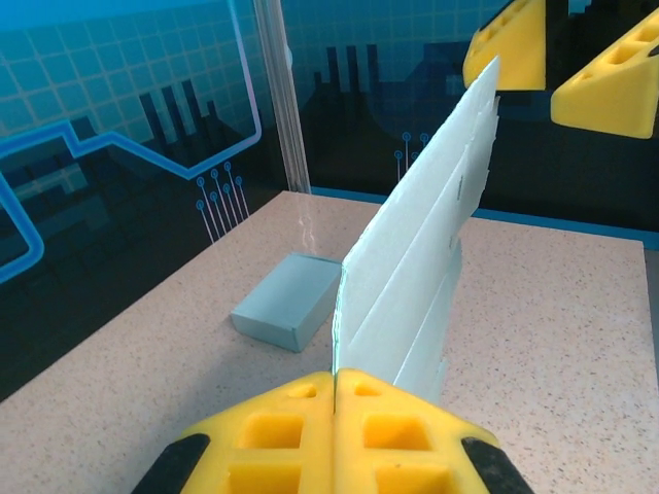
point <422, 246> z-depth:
19 cm
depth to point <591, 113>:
17 cm
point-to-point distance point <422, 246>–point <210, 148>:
64 cm
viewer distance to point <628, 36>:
16 cm
